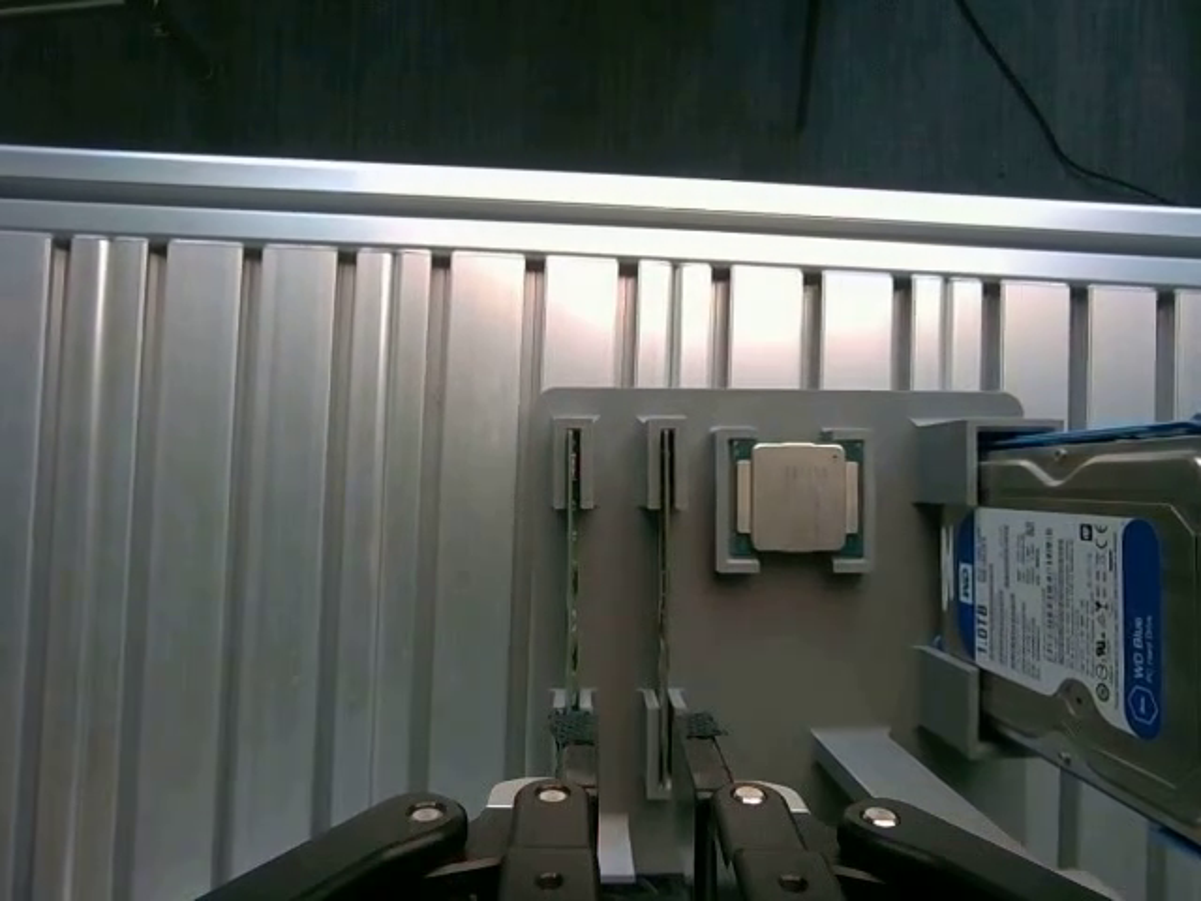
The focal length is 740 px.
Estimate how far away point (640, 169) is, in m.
1.183
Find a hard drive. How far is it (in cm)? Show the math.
Position in the image: (1074, 592)
Edges: (1072, 434), (1072, 770)
Apparent size = 770 − 434 = 336 px
Real size ≈ 10.4 cm
Depth = focal length × real size ÷ apparent size = 740 × 10.4 ÷ 336 = 22.9 cm
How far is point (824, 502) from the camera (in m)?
0.294
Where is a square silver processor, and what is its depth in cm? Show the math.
Position in the image: (798, 479)
Edges: (799, 443), (799, 550)
Apparent size = 550 − 443 = 107 px
Real size ≈ 4.2 cm
Depth = focal length × real size ÷ apparent size = 740 × 4.2 ÷ 107 = 29.0 cm
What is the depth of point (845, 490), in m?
0.295
